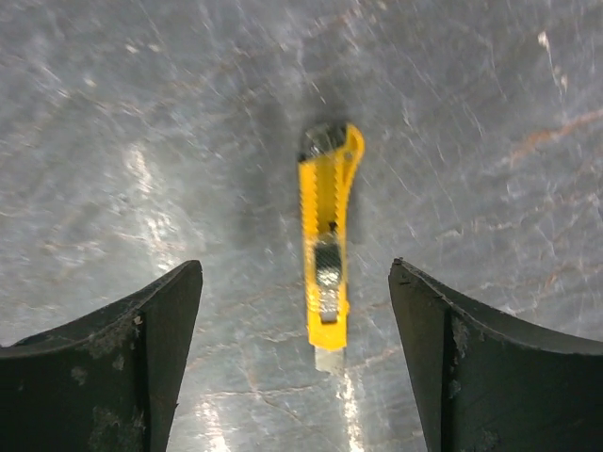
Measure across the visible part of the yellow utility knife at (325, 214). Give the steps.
Actual size ≈ 12.6 cm
Edge pixels: (314, 346), (334, 123)
Size in the image = √((334 - 314)² + (346 - 123)²) = 224 px
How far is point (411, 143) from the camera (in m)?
0.195
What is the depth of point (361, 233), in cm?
20.7
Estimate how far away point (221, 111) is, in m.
0.182
